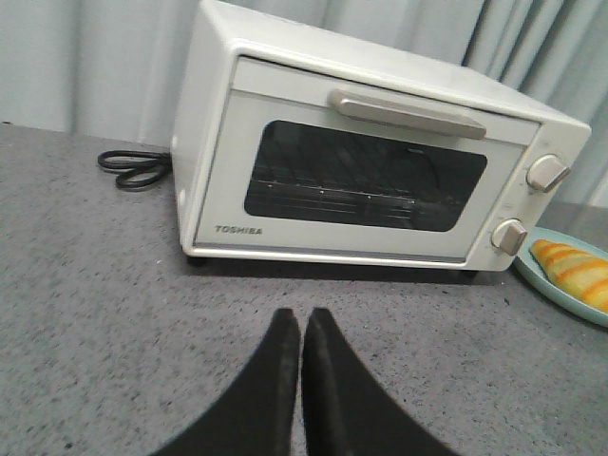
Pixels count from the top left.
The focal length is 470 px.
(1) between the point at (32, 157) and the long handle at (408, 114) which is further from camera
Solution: The point at (32, 157).
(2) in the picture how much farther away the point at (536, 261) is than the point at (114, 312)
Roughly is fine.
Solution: 0.28 meters.
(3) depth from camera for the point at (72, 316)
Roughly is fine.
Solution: 0.34 meters.
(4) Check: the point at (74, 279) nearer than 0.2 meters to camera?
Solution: No.
